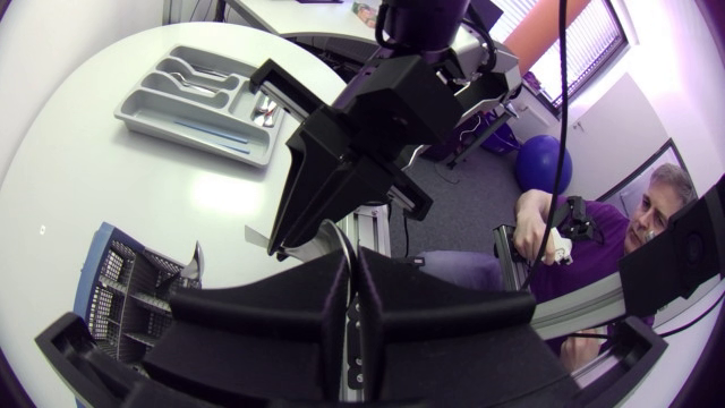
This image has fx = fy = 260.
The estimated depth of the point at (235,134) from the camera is 49.2 centimetres.
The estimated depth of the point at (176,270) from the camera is 25.9 centimetres.
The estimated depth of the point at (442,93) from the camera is 12.0 centimetres.
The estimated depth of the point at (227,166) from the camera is 45.5 centimetres.
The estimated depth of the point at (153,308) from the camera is 21.3 centimetres.
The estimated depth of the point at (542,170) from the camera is 210.6 centimetres.
